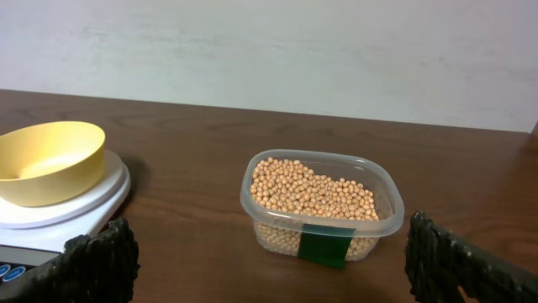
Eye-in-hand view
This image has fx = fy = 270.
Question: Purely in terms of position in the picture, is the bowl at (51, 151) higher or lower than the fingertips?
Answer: higher

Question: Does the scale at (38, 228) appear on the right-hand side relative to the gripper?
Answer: no

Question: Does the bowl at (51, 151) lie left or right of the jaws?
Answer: left

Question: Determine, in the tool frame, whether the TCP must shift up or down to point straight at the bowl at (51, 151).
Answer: down

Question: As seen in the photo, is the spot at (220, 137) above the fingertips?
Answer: yes

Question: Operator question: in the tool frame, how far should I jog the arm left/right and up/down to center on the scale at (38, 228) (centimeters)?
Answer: left by 23.3 centimeters, down by 11.5 centimeters

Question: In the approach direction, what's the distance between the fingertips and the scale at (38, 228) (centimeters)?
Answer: around 14.3 centimeters

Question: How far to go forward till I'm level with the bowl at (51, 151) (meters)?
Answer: around 0.226 meters

